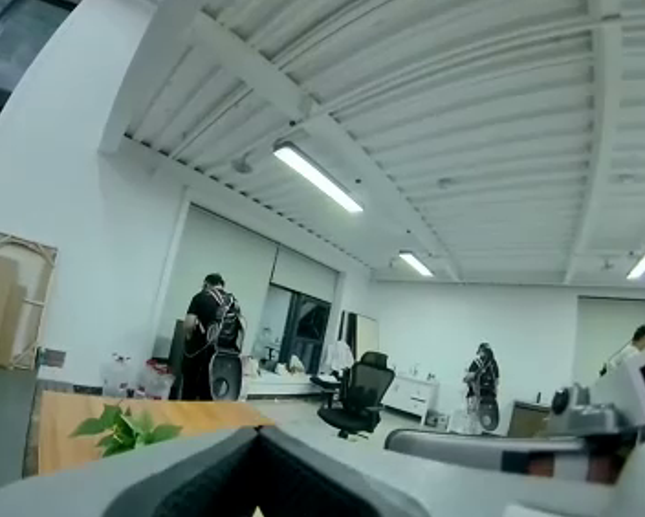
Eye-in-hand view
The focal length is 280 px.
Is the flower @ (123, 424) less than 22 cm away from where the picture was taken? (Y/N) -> N.
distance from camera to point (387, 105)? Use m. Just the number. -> 2.044
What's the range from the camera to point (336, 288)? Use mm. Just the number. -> 5791
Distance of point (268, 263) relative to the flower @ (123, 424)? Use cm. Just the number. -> 410.2
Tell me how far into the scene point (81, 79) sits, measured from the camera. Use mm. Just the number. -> 2175
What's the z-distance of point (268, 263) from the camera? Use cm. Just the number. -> 449.1
